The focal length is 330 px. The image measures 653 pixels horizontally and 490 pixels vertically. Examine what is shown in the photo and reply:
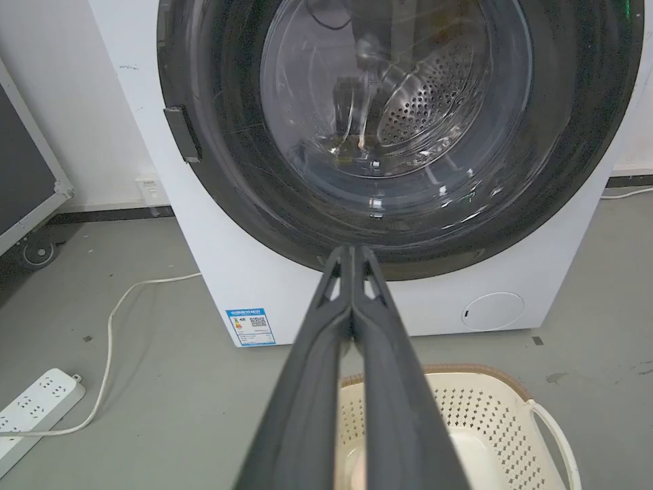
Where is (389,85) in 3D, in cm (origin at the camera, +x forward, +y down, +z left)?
(39.6, -19.6, -7.6)

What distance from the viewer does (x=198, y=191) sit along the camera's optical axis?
17.67 inches

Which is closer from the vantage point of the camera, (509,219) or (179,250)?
(509,219)

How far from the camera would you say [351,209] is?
463 millimetres

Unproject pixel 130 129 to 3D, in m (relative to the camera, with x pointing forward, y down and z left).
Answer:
(0.970, -0.326, 0.553)

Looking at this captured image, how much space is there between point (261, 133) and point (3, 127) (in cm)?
86.2

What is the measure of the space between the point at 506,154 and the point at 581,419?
466mm

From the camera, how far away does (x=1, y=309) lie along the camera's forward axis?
2.996 ft

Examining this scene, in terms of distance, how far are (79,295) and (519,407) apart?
3.376 ft

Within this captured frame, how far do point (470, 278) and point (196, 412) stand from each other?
1.756ft

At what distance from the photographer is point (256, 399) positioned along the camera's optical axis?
61.4cm

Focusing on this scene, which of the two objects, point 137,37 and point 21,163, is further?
point 21,163

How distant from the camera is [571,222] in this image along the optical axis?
45.1 cm

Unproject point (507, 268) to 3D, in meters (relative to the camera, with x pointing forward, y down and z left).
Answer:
(0.513, 0.039, -0.293)

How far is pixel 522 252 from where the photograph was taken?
491mm

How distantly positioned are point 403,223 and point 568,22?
275 mm

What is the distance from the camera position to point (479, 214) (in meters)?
0.407

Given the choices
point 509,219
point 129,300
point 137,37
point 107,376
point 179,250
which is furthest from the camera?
point 179,250

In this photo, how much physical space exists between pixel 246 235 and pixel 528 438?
0.465 metres

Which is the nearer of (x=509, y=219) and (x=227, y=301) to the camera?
(x=509, y=219)

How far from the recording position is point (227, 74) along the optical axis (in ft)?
1.149

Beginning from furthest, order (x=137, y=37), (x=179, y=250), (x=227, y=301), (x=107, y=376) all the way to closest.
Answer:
(x=179, y=250) > (x=107, y=376) > (x=227, y=301) > (x=137, y=37)

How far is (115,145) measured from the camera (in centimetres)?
101.0
